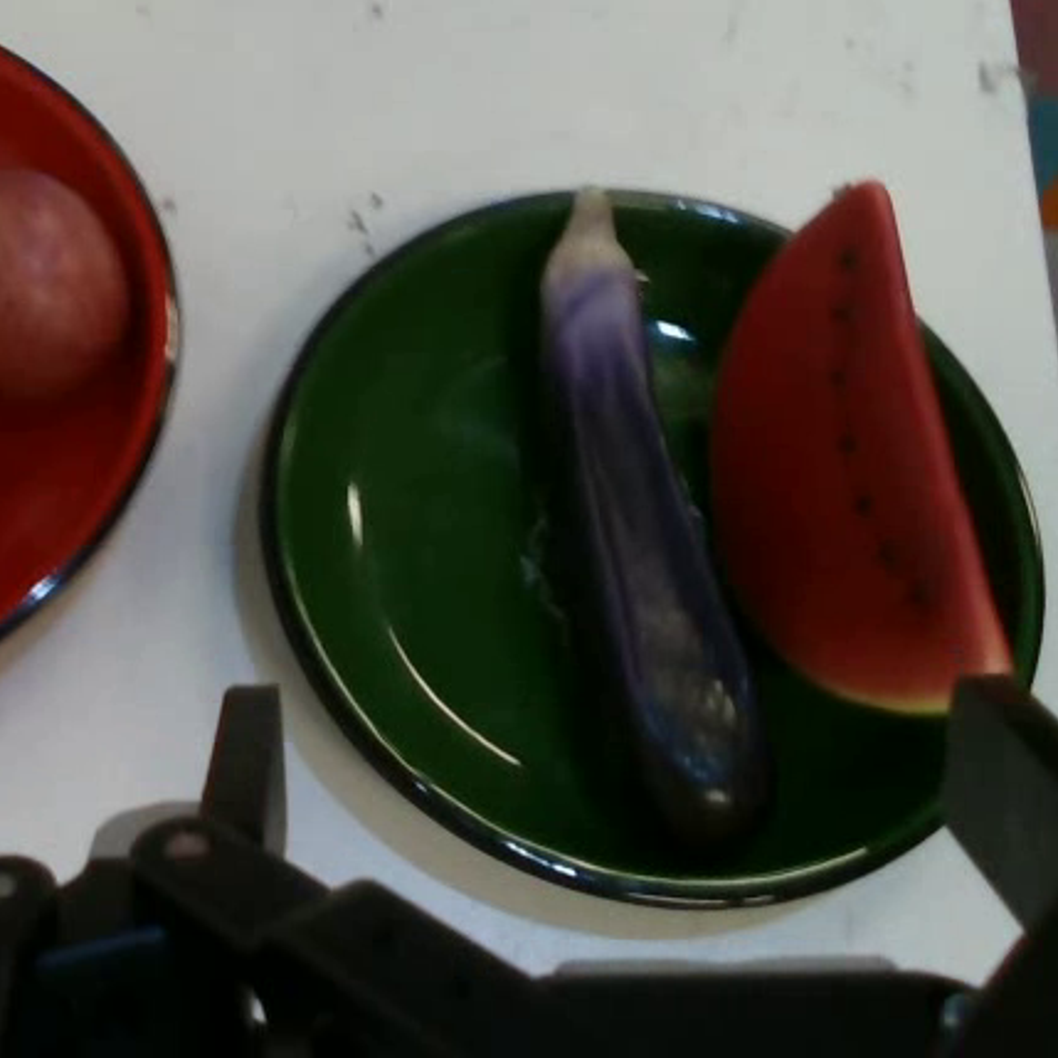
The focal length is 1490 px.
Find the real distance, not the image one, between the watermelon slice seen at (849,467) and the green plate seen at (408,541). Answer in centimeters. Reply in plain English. The watermelon slice seen at (849,467) and the green plate seen at (408,541) sit about 12.6 cm from each other.
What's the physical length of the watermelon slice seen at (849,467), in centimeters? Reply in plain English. In the real world, the longest dimension of the watermelon slice seen at (849,467) is about 13.5 cm.
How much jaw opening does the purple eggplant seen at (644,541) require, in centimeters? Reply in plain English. The true width of the purple eggplant seen at (644,541) is 3.7 cm.
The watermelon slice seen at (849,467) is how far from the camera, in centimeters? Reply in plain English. Looking through the camera, the watermelon slice seen at (849,467) is about 40.0 cm away.
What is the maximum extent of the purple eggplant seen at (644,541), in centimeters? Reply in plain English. The object referred to as the purple eggplant seen at (644,541) is roughly 18.1 cm long.
